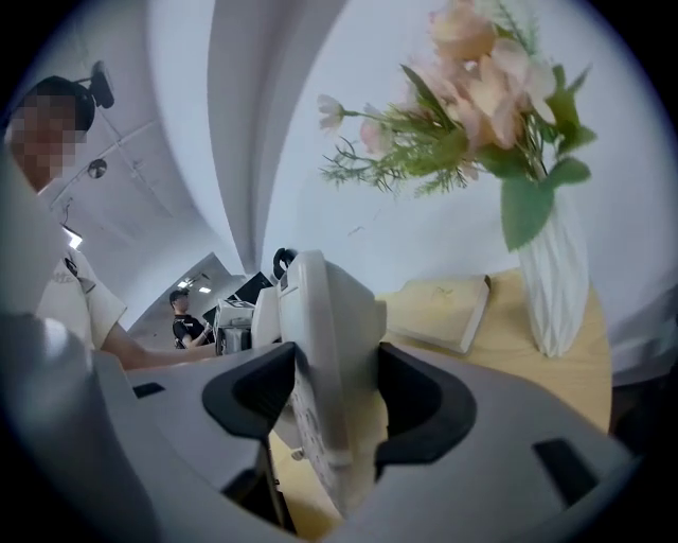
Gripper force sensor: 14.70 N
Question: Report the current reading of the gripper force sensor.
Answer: The gripper force sensor reads 14.70 N.

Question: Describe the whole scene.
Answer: A gripper with black jaw pads holds a pale, off-white plastic object above a light wooden table. A white vase of pink and peach flowers and a book sit on the table against a white wall. To the left, a person in a light shirt and dark cap stands close by, and another person in dark clothing is farther back in the room.

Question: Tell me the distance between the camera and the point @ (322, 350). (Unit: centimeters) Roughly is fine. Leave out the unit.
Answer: 7

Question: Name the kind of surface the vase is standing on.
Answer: A light wooden tabletop

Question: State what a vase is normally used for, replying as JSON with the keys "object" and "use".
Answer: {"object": "vase", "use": "holding and displaying flowers"}

